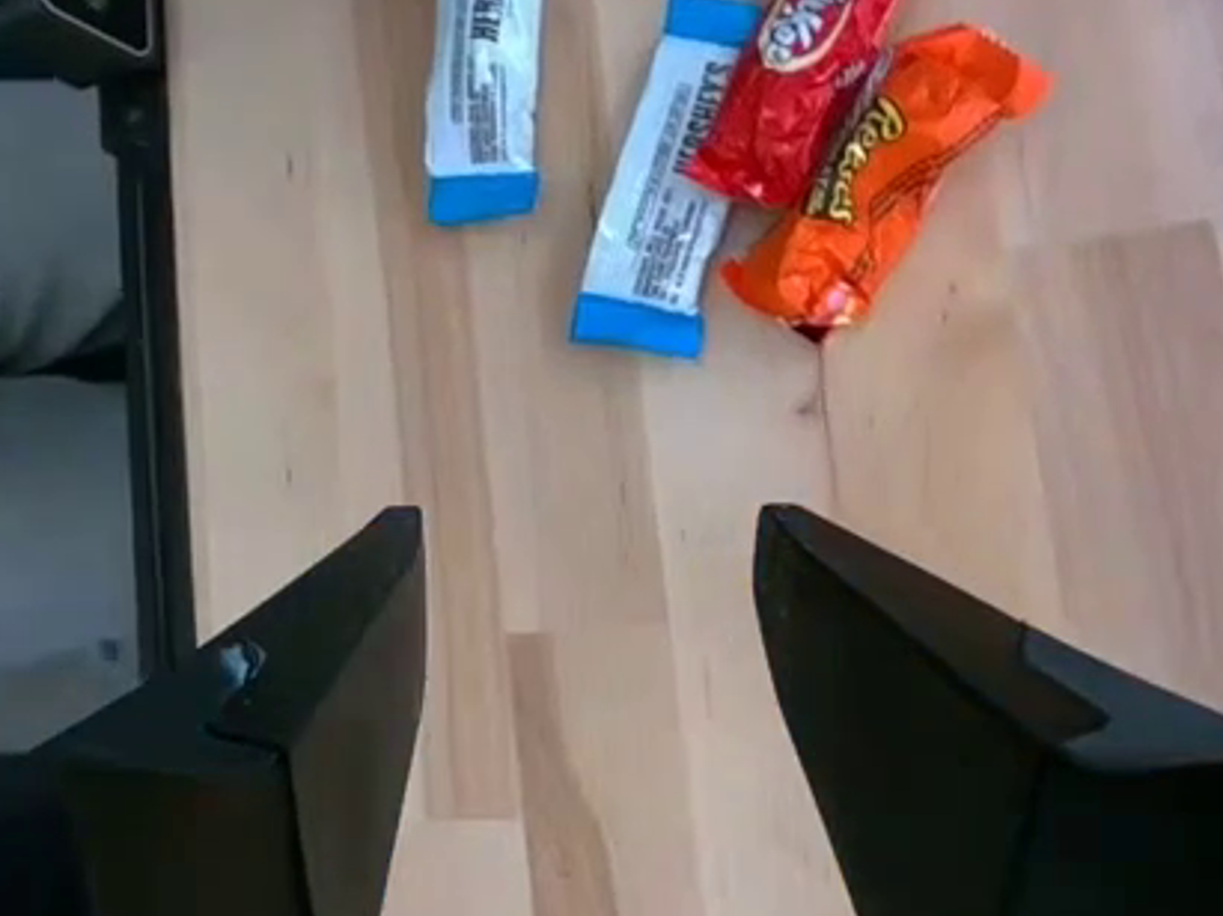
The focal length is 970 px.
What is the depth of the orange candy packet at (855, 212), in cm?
21.3
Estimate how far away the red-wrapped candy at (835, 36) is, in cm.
23.2
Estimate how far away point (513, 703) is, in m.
0.257
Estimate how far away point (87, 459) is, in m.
0.446
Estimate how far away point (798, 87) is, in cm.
22.5
